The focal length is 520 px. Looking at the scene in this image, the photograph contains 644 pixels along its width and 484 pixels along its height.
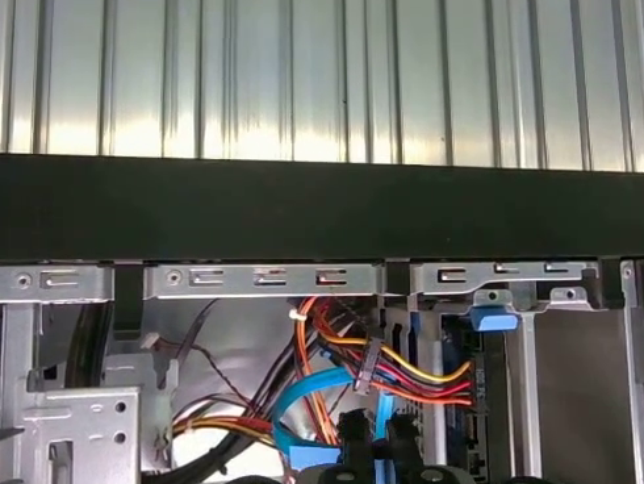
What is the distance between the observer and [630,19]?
1.409 ft

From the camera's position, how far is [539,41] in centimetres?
41.2

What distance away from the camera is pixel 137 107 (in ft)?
1.159

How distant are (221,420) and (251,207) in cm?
14.2

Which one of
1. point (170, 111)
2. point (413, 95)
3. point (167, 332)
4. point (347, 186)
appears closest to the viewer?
point (347, 186)

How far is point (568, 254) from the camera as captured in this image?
201 mm

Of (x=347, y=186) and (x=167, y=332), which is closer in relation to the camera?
(x=347, y=186)

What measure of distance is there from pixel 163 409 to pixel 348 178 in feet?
0.564

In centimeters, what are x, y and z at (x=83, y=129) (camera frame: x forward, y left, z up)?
(34.6, 15.7, 7.4)

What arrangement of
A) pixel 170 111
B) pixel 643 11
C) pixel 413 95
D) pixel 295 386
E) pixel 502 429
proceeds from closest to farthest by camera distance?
pixel 502 429 → pixel 295 386 → pixel 170 111 → pixel 413 95 → pixel 643 11

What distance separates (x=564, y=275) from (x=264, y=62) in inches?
10.16

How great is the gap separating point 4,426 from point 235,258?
0.093 metres

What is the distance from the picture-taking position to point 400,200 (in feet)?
0.626

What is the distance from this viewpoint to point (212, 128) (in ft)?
1.182

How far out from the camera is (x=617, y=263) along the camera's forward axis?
209 millimetres

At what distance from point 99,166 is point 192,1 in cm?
23.9

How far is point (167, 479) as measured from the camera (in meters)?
0.258

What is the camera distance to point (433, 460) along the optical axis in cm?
21.4

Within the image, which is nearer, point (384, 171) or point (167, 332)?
point (384, 171)

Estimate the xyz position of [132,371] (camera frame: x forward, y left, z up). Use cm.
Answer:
(27.8, 10.0, -6.8)

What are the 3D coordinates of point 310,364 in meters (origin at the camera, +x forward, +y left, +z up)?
(0.280, 0.006, -0.066)

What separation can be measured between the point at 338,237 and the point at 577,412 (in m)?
0.170

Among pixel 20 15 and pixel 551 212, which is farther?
pixel 20 15
